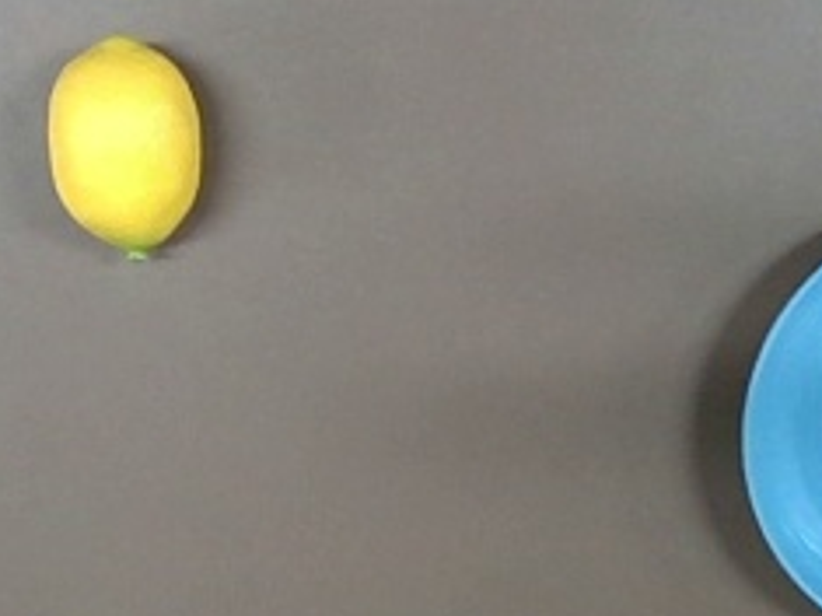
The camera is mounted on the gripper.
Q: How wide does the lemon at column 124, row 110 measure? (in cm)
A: 5.9 centimetres
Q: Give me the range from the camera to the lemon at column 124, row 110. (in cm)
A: 54.2 centimetres
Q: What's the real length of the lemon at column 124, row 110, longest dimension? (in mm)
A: 87 millimetres
